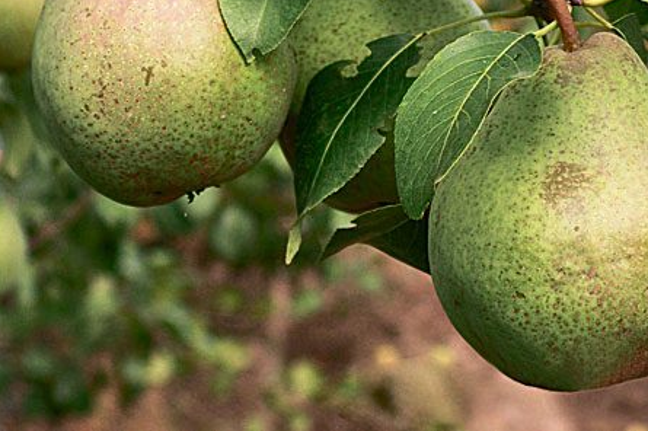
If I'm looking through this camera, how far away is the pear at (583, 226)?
It's roughly 49.7 cm from the lens.
